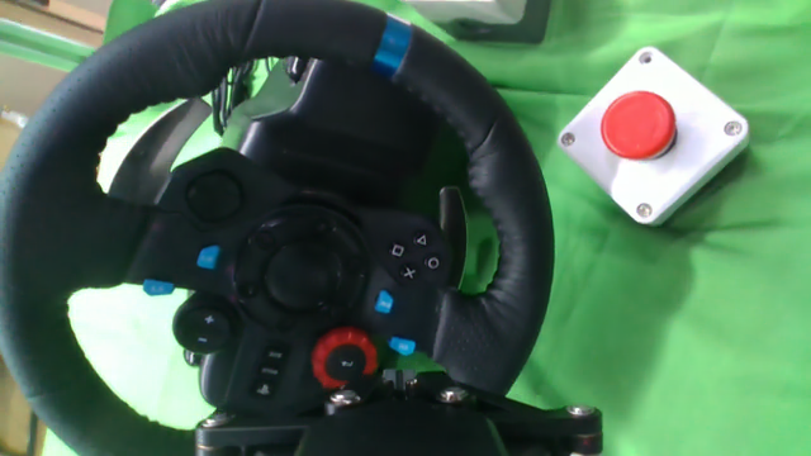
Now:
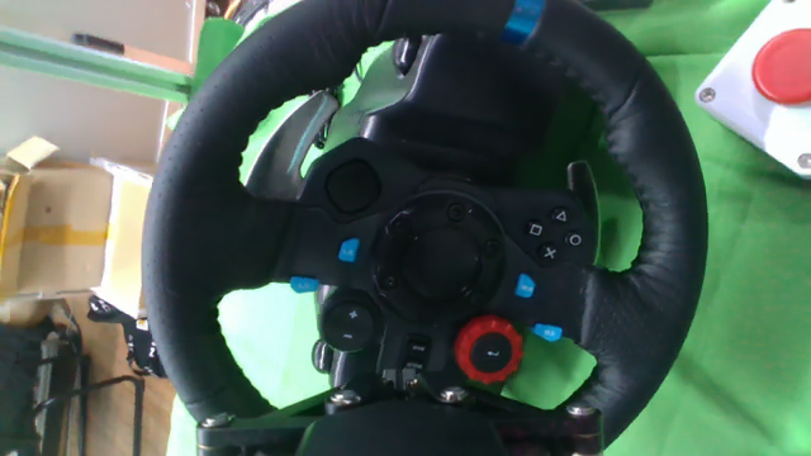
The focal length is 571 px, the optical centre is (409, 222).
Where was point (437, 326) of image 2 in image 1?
[296, 335]
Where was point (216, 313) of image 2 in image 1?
[65, 308]
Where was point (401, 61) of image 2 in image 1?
[292, 70]
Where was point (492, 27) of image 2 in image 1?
[360, 57]
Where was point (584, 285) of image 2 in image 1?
[440, 305]
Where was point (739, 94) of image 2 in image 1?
[593, 141]
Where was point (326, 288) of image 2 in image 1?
[183, 292]
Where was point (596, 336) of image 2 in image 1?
[446, 352]
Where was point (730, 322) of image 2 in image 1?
[579, 345]
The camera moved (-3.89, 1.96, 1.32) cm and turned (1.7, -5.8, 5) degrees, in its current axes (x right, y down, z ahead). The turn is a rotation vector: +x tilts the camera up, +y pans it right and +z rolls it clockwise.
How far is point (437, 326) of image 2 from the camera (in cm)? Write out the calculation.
Match in image 1: (296, 335)
Lens distortion: small
With the camera's turn undone = (296, 335) rotated by (-1.7, 5.8, -5) degrees = (365, 358)
Disparity in x = 365 - 437 = -72 px
Pixels from centre = 365 - 409 = -44 px
Depth = (focal length · move right - pixels from centre · move ahead) / disparity = (571 · (-3.89) - (-44) · 1.32) / (-72) = (-2221.19 - (-58.08)) / (-72) = -2163.11 / (-72) = 30.0 cm
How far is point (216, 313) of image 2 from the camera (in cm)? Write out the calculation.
Match in image 1: (65, 308)
Lens distortion: small
With the camera's turn undone = (65, 308) rotated by (-1.7, 5.8, -5) degrees = (147, 346)
Disparity in x = 147 - 216 = -69 px
Pixels from centre = 147 - 409 = -262 px
Depth = (focal length · move right - pixels from centre · move ahead) / disparity = (571 · (-3.89) - (-262) · 1.32) / (-69) = (-2221.19 - (-345.84)) / (-69) = -1875.35 / (-69) = 27.2 cm
